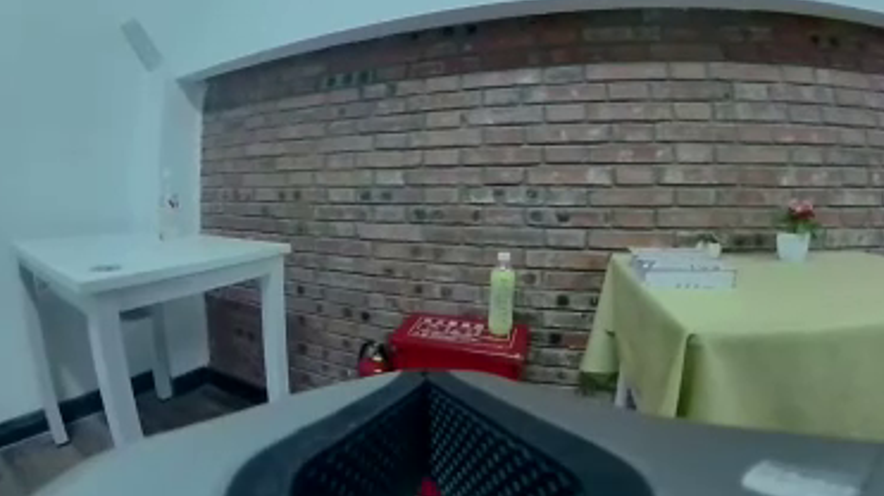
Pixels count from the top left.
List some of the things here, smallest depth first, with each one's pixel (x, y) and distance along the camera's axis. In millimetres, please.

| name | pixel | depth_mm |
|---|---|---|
| white table | [103, 277] | 527 |
| white box | [656, 268] | 554 |
| red box | [420, 342] | 881 |
| green bottle | [501, 306] | 901 |

